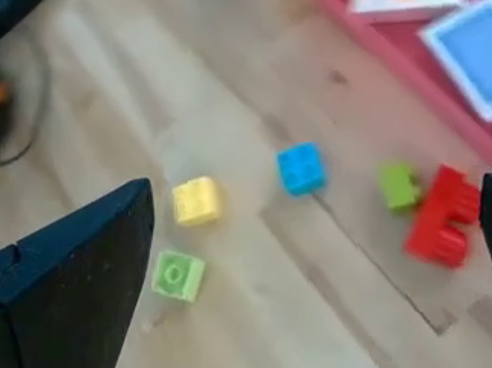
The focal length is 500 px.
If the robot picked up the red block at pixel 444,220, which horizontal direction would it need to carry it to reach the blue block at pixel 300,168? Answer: left
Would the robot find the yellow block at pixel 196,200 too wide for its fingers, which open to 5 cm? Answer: no
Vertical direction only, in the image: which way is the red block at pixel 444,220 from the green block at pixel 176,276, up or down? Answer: up
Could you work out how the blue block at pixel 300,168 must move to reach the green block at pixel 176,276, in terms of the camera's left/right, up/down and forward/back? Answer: 9.7 cm left; 8.5 cm down; 0.4 cm forward
